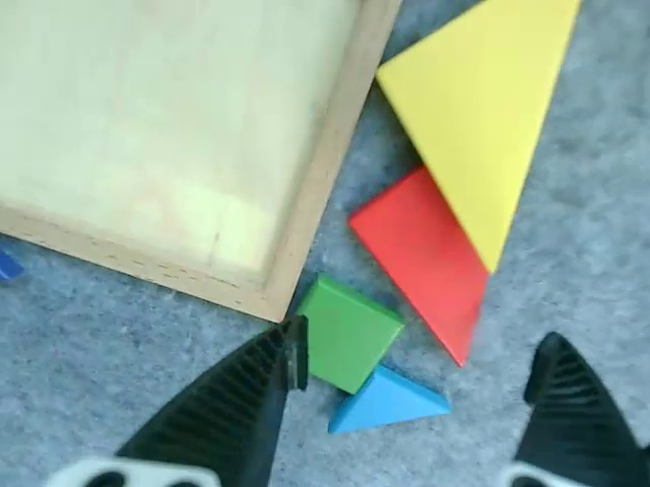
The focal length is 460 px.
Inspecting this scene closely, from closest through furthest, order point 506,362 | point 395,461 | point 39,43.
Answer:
1. point 39,43
2. point 506,362
3. point 395,461

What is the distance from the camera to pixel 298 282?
0.532 feet

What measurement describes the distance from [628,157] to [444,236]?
0.062 metres

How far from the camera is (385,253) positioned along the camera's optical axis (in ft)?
0.486

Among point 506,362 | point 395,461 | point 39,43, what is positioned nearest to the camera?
point 39,43

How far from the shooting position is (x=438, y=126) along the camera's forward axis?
0.134m

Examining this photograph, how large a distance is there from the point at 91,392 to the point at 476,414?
15.2cm

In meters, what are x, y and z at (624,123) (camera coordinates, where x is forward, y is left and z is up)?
(0.140, -0.088, 0.037)

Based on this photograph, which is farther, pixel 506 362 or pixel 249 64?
pixel 506 362

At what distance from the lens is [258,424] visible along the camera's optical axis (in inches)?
3.45

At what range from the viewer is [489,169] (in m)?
0.136

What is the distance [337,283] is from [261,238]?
3.0cm

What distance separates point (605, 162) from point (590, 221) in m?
0.019

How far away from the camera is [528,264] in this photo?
6.19 inches

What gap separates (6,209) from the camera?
0.145 meters

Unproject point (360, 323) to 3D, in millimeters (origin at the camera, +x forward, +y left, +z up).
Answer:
(158, -8, -27)

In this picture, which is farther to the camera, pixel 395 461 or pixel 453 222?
pixel 395 461

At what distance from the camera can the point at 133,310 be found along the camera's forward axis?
168mm

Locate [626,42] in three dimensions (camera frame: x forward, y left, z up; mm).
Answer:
(133, -84, 59)

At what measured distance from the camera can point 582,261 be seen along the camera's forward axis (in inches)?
6.15

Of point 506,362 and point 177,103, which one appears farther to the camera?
point 506,362

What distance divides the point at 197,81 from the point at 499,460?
0.183 m

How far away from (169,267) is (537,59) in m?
0.128
